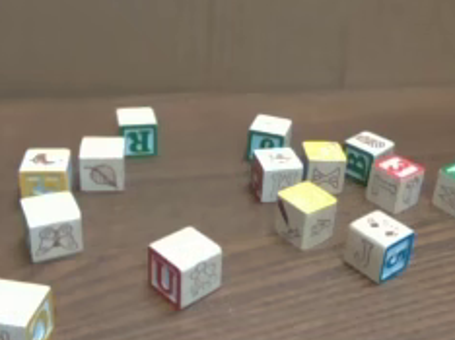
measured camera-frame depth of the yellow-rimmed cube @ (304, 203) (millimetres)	415
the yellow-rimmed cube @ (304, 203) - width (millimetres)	39
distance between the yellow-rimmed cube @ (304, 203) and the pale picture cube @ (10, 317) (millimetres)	189
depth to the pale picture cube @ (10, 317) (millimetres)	298
